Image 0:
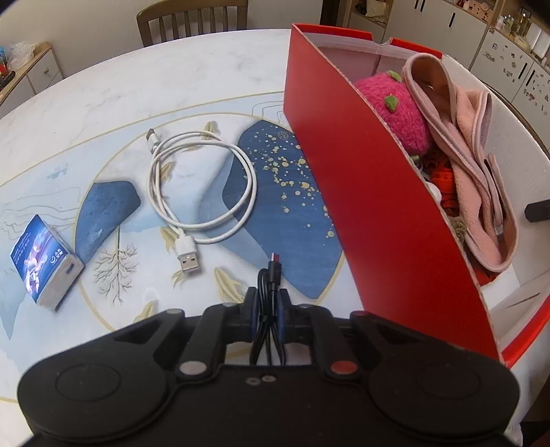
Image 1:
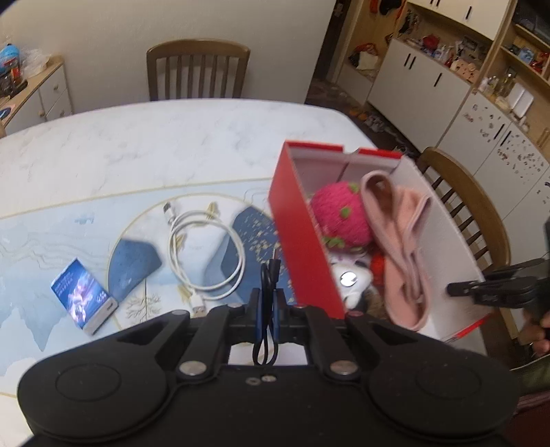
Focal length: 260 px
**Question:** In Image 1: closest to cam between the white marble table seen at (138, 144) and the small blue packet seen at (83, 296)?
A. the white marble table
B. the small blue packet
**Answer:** B.

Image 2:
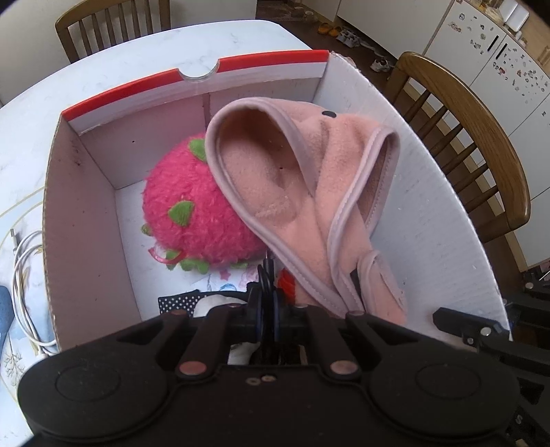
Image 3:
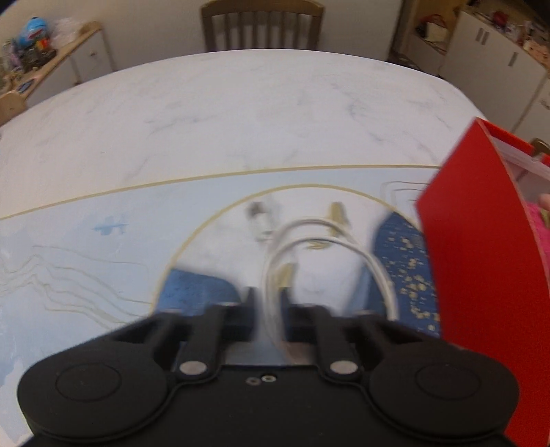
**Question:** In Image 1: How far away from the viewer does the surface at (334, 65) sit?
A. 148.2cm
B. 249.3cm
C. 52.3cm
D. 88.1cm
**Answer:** B.

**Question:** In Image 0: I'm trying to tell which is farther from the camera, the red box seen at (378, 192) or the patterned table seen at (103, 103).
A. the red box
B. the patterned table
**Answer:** B.

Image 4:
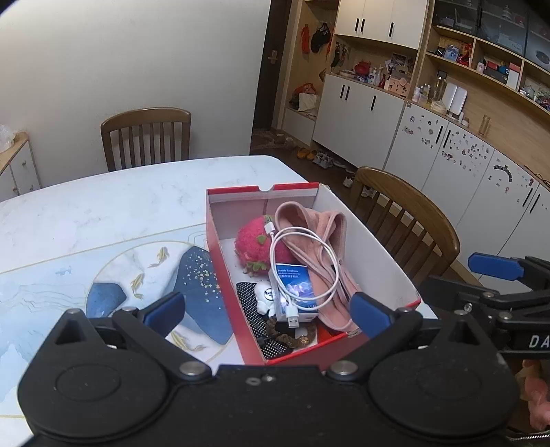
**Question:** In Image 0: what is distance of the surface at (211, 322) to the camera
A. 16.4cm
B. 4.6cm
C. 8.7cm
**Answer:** C.

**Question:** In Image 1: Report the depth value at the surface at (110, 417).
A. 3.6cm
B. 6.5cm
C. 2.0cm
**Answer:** A.

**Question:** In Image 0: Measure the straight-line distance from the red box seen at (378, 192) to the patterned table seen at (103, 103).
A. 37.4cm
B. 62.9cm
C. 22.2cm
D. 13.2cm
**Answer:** A.

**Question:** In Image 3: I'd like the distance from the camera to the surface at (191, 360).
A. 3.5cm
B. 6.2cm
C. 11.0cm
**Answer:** B.

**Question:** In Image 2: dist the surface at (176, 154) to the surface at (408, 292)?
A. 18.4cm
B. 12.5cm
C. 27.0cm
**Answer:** A.

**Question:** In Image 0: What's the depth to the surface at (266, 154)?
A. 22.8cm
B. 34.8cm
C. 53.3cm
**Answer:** A.

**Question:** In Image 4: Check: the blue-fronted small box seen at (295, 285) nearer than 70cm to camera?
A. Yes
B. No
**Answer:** A.

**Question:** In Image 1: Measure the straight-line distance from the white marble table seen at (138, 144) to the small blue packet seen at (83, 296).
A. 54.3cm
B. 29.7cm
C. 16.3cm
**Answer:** B.

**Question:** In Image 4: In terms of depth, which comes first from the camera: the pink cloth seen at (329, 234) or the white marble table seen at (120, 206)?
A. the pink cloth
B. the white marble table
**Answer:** A.

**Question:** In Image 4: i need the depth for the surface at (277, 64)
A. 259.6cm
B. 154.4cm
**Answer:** A.

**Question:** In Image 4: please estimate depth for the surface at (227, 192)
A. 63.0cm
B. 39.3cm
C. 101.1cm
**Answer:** B.

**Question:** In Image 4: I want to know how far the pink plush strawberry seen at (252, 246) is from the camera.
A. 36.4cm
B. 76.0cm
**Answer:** A.

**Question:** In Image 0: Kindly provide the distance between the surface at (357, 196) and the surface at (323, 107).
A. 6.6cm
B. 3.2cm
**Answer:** A.

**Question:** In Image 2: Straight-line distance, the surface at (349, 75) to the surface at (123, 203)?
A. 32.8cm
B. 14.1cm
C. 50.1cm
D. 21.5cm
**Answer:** D.

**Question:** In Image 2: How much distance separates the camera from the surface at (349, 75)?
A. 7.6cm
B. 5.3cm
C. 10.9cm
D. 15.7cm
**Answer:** D.

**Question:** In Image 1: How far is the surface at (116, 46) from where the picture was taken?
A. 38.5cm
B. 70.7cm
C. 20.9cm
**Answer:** B.

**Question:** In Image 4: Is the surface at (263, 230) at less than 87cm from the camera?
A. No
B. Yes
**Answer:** B.

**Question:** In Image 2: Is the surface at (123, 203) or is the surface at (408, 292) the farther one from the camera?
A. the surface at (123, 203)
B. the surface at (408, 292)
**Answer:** A.

